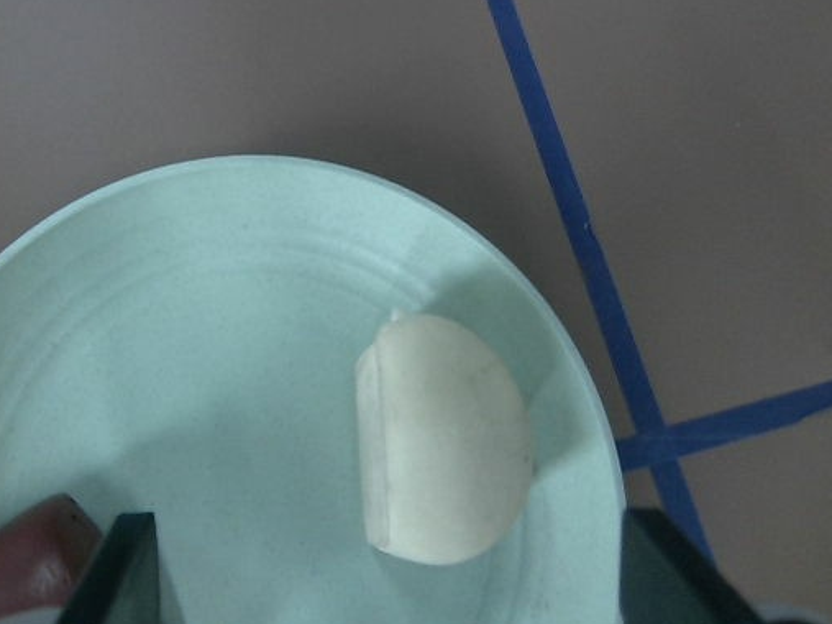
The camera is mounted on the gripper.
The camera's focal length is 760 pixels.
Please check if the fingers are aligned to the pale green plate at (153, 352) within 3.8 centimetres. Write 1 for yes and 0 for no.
0

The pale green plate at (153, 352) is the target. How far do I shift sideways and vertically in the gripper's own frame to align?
left: 6.4 centimetres, up: 2.1 centimetres

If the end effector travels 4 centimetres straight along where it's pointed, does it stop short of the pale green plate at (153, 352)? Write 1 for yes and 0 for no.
1

